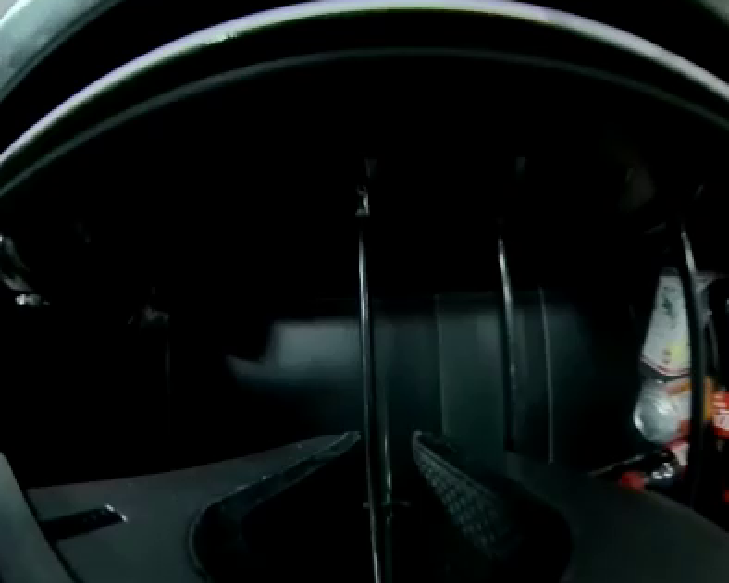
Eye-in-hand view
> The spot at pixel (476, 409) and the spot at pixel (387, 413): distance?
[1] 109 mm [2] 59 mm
1
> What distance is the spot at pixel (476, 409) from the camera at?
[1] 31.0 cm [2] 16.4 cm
1
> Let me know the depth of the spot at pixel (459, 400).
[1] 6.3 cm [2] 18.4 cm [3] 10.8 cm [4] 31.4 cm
4
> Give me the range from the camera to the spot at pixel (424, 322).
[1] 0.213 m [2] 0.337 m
2
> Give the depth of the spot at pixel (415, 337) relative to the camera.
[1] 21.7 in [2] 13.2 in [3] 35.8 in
2
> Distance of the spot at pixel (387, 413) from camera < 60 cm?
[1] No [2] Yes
2
